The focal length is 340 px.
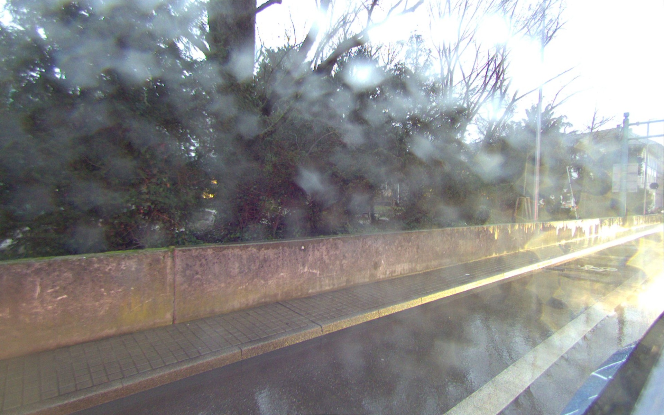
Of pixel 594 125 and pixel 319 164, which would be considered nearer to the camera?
pixel 319 164

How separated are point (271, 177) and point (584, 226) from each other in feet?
47.1

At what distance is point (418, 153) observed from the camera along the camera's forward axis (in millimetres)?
9238

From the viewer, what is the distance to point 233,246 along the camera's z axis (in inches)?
246

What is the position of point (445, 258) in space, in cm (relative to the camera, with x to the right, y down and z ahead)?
(257, 116, 747)

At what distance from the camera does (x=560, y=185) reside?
20522 millimetres

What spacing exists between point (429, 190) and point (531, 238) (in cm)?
403

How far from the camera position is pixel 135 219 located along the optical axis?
5632 mm

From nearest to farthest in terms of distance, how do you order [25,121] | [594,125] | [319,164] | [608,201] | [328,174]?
[25,121] → [328,174] → [319,164] → [594,125] → [608,201]

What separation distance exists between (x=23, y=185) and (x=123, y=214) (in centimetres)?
123

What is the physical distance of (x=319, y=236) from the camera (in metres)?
7.05

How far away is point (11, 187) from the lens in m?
4.25

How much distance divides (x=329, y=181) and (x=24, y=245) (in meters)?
4.81

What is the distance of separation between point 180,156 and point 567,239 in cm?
1379

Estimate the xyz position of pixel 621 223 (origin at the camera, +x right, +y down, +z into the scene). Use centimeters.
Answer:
(1653, 108, 1932)

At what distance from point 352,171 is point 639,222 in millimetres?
26092

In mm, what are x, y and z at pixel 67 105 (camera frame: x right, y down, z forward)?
(-3692, -1340, 4881)

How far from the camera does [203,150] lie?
655cm

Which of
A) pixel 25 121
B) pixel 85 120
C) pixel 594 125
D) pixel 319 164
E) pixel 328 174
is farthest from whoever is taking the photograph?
pixel 594 125

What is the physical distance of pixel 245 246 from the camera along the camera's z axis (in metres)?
6.26

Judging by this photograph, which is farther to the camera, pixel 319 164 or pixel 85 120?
pixel 319 164

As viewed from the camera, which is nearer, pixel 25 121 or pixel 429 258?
pixel 25 121

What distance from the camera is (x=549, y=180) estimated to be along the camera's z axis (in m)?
18.6
